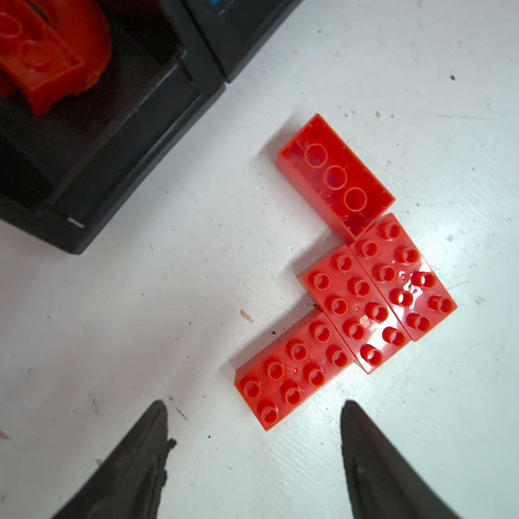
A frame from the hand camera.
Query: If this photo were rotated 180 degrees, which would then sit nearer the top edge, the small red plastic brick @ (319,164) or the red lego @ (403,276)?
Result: the red lego
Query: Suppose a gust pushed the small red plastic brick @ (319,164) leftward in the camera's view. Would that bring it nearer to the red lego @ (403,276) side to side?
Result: no
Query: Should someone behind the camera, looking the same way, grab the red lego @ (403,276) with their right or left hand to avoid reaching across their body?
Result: right
